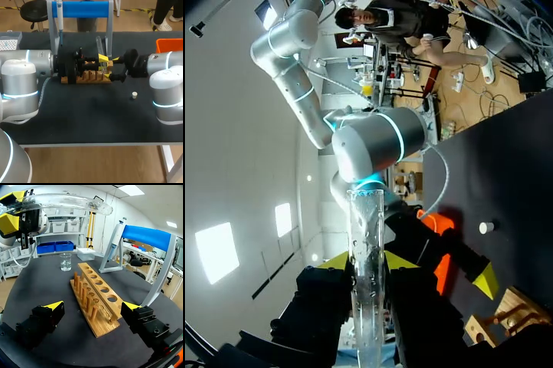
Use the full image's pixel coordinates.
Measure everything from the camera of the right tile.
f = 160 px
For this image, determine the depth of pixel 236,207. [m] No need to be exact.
1.61m
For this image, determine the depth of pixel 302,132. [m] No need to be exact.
3.84m
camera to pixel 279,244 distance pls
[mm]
2633mm
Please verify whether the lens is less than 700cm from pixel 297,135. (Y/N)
Y
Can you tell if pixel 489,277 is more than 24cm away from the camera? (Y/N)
N
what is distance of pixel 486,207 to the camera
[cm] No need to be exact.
27cm
